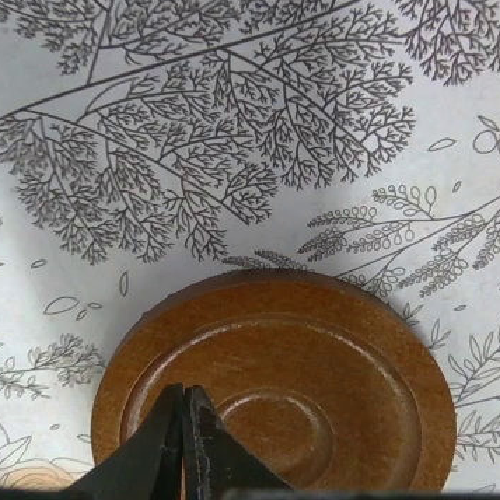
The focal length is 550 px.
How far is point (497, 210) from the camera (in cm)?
14.5
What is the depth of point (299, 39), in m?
0.131
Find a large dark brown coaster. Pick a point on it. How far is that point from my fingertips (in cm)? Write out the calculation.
Where the fingertips would meet: pixel (184, 397), depth ≈ 14.9 cm
Large dark brown coaster: pixel (314, 374), depth ≈ 15.6 cm
Forward = object depth − fingertip depth = 15.6 − 14.9 = 0.7 cm
Right of the fingertips ≈ 3.7 cm
Down from the fingertips ≈ -0.5 cm
Straight-line distance = √(forward² + right² + down²) = √(0.7² + 3.7² + (-0.5)²) = 3.8 cm
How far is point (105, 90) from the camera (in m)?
0.139
